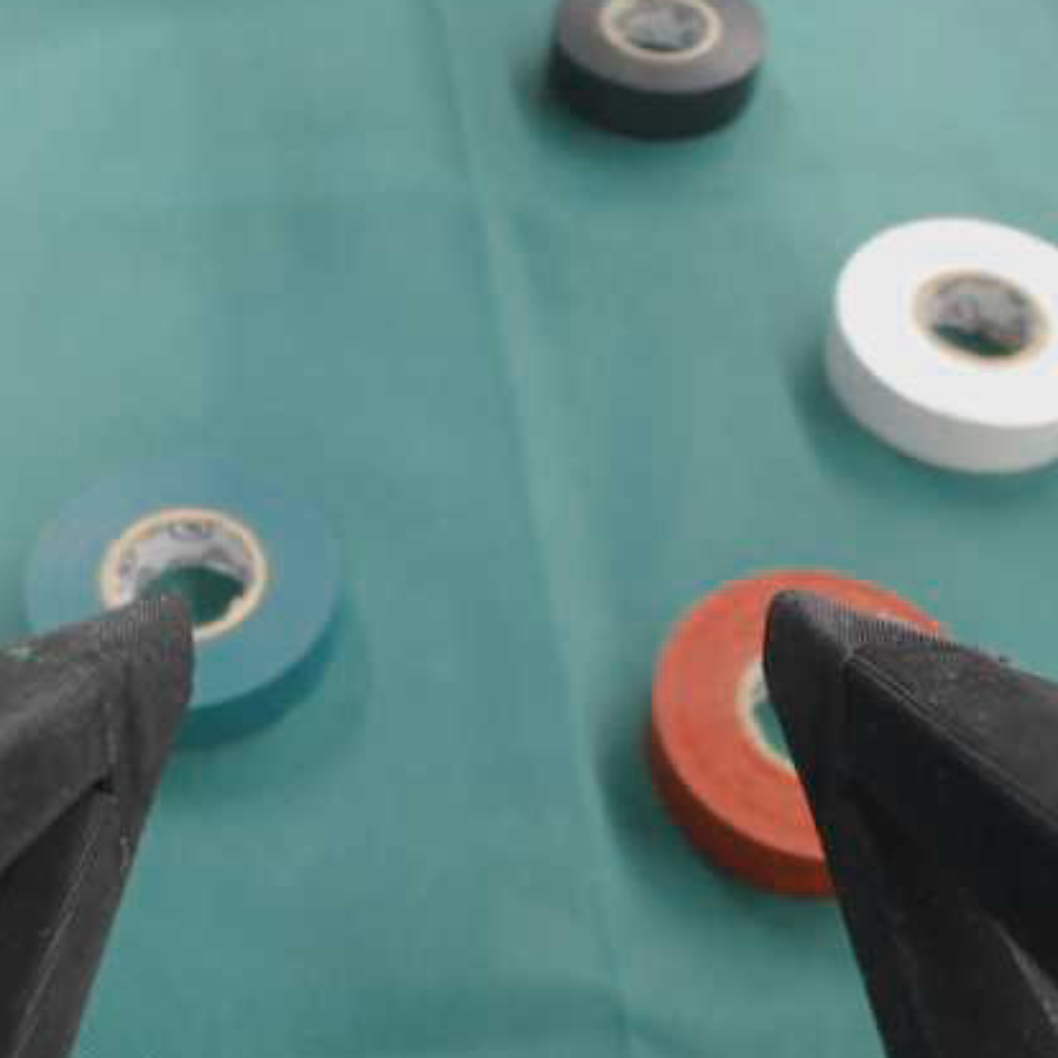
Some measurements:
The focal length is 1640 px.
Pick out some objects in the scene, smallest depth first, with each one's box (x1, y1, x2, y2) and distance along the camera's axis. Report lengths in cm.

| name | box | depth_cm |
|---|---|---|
| red tape roll | [649, 570, 943, 897] | 34.8 |
| blue tape roll | [26, 455, 340, 741] | 38.2 |

